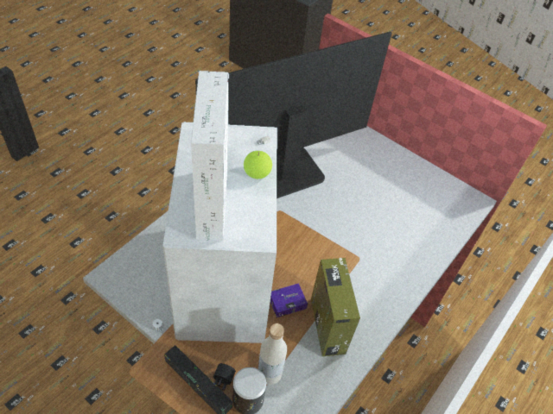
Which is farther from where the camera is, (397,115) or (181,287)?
(397,115)

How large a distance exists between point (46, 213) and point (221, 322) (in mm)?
1670

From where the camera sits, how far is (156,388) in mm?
1358

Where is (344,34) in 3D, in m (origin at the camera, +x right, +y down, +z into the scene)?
(0.216, -0.552, 1.820)

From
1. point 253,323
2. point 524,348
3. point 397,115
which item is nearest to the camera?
point 253,323

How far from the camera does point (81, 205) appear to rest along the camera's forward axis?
9.032 feet

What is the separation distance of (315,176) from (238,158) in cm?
56.6

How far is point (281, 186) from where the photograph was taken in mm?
1774

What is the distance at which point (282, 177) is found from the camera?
5.837 feet

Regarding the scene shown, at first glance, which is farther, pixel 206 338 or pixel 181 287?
pixel 206 338

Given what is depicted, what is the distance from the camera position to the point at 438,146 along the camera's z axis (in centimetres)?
184.1

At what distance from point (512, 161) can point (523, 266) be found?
1214 millimetres

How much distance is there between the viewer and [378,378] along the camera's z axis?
2.321 m

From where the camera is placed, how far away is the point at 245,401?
4.144ft

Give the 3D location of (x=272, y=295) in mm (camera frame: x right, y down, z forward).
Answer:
(-10, 234, 1507)

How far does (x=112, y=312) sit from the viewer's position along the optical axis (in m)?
2.413

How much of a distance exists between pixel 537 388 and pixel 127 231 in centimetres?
191.0

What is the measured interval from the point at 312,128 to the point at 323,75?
0.194 metres

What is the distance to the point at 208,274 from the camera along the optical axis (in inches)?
47.18

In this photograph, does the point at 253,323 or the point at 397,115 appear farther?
the point at 397,115

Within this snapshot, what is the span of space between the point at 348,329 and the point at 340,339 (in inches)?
1.93

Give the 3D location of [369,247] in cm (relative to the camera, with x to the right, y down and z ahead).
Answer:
(27.1, 11.7, 166.7)

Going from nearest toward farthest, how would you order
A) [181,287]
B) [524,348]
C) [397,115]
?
[181,287] < [397,115] < [524,348]
